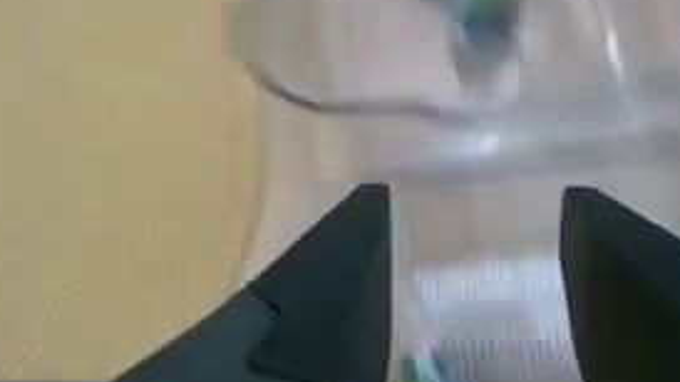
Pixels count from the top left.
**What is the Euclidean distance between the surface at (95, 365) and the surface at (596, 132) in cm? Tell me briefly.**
Around 20.1 centimetres.

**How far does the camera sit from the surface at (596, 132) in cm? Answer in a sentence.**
That's 28.8 centimetres.

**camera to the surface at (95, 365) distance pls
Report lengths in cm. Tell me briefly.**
Looks like 30.5 centimetres.

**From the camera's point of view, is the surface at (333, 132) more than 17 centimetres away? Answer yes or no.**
Yes

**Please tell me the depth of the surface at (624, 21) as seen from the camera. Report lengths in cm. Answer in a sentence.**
It's about 29.4 centimetres away.

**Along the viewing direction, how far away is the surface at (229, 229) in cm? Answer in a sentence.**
That's 30.7 centimetres.

